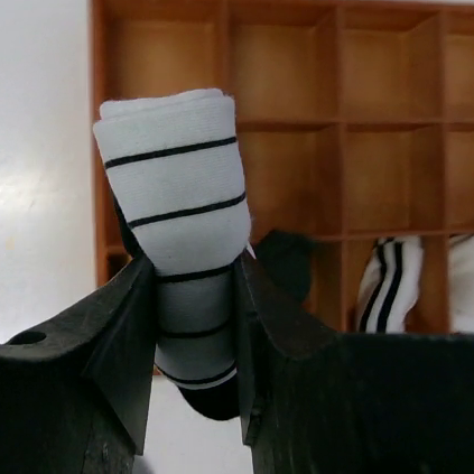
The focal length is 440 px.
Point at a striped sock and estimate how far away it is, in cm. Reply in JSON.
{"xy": [169, 148], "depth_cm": 11.2}
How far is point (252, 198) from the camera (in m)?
0.350
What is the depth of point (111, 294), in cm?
10.0
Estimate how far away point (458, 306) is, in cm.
34.0
